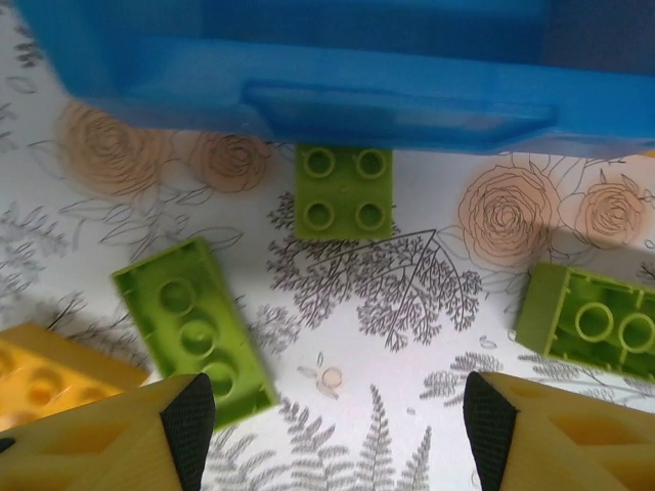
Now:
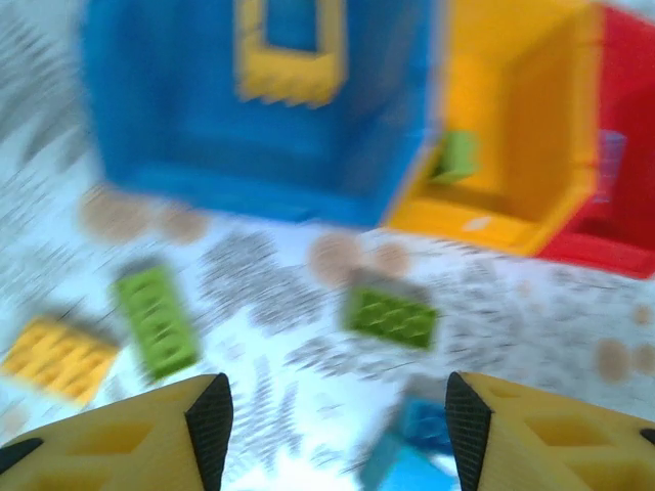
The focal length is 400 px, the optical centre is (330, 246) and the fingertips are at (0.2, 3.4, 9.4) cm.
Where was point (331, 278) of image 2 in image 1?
[498, 249]
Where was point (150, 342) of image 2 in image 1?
[191, 368]
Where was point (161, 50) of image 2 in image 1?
out of view
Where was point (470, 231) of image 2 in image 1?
out of view
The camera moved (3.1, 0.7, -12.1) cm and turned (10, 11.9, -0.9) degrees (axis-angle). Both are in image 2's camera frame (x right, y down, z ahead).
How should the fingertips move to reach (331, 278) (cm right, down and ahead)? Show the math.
Match in image 1: (498, 249)
Lens distortion: small
With the camera's turn undone = (498, 249) rotated by (-10, -11.9, 0.9) degrees = (408, 319)
Parallax in x = 408 - 331 = 77 px
Pixels from centre = 408 - 330 = 78 px
Depth = (focal length * move right - pixels from centre * move ahead) / parallax = (400 * 3.1 - 78 * (-12.1)) / 77 = (1240 - (-943.8)) / 77 = 2183.8 / 77 = 28.4 cm
Right of the camera = (x - centre x) * depth / focal length = (331 - 330) * 28.4 / 400 = 0.1 cm
Down from the camera = (y - centre y) * depth / focal length = (278 - 246) * 28.4 / 400 = 2.3 cm
Offset = (right, down, depth) - fingertips = (0.1, 2.3, 28.4) - (0.2, 3.4, 9.4) = (-0.1, -1.1, 19.0) cm
Between the fingers? no
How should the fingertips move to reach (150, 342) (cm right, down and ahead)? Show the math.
Match in image 1: (191, 368)
Lens distortion: small
With the camera's turn undone = (191, 368) rotated by (-10, -11.9, 0.9) degrees = (70, 465)
Parallax in y = 465 - 342 = 123 px
Pixels from centre = 465 - 246 = 219 px
Depth = (focal length * move down - pixels from centre * move ahead) / parallax = (400 * 0.7 - 219 * (-12.1)) / 123 = (280 - (-2649.9)) / 123 = 2929.9 / 123 = 23.8 cm
Right of the camera = (x - centre x) * depth / focal length = (150 - 330) * 23.8 / 400 = -10.7 cm
Down from the camera = (y - centre y) * depth / focal length = (342 - 246) * 23.8 / 400 = 5.7 cm
Offset = (right, down, depth) - fingertips = (-10.7, 5.7, 23.8) - (0.2, 3.4, 9.4) = (-10.9, 2.3, 14.4) cm
Between the fingers? no
